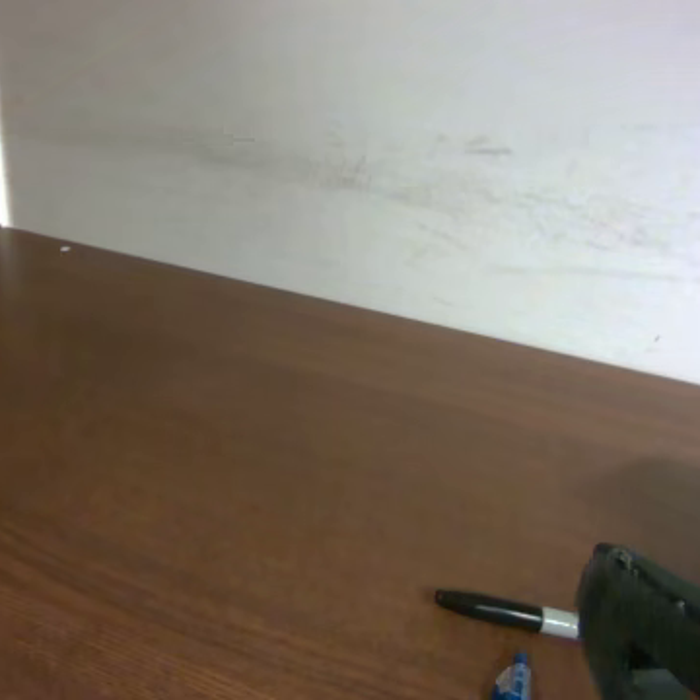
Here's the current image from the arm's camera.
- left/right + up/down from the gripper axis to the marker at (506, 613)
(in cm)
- It's 11.2 cm to the right and 18.0 cm down in the gripper's frame.
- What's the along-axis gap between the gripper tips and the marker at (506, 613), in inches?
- That'd be 5.9 in.
